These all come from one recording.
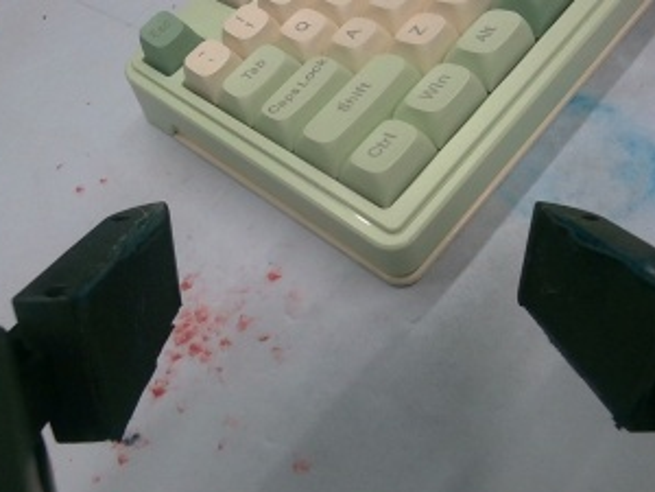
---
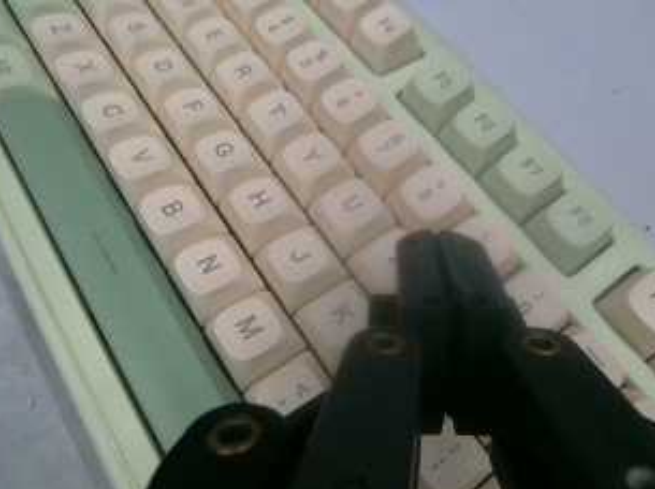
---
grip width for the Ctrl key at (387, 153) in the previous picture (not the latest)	22 mm
